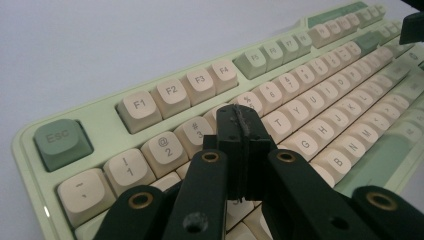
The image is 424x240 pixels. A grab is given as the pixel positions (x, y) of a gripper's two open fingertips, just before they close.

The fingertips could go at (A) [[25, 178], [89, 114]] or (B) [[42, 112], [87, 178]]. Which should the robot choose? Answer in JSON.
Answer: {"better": "A", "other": "blocked"}

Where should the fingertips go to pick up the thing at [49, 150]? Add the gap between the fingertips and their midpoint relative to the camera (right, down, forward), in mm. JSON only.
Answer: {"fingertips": [[11, 168], [106, 124]], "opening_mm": 40, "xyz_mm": [-67, 11, 98]}

